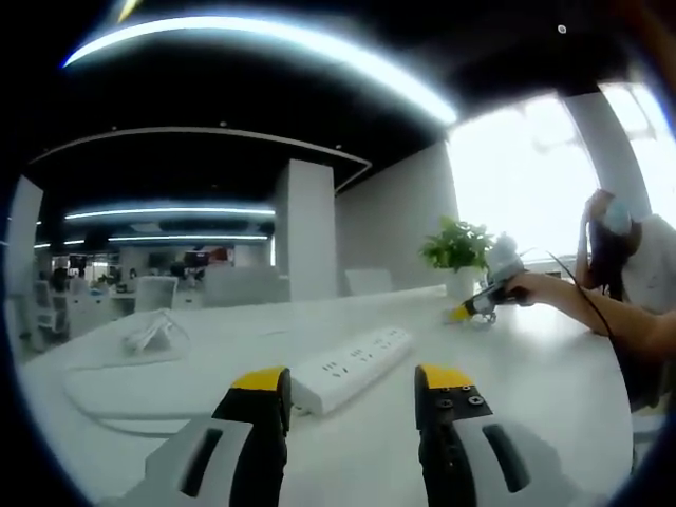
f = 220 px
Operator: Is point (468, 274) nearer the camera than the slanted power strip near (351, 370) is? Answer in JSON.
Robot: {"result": false}
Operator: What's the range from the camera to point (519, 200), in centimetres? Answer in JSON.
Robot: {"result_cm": 153.4}
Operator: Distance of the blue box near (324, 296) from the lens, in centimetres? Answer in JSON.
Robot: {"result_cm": null}
